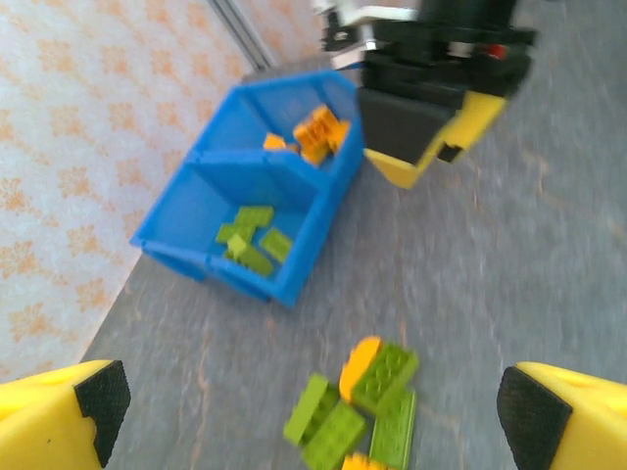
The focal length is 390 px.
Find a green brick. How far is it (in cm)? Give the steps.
Location: (393, 435)
Opposite edges: (375, 425), (412, 431)
Apparent span = √((412 − 375)² + (431 − 425)²) = 37 px
Physical span ≈ 3.3 cm
Distance = focal length × physical span ÷ apparent span = 390 × 3.3 ÷ 37 = 34.8 cm
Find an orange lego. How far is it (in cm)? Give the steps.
Location: (364, 352)
Opposite edges: (341, 393), (374, 336)
Apparent span = √((374 − 341)² + (393 − 336)²) = 66 px
Physical span ≈ 6.2 cm
Distance = focal length × physical span ÷ apparent span = 390 × 6.2 ÷ 66 = 36.6 cm
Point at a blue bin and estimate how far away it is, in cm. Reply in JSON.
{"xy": [227, 173], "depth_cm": 54.3}
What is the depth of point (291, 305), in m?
0.448
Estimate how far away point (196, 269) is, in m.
0.559
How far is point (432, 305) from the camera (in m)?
0.393
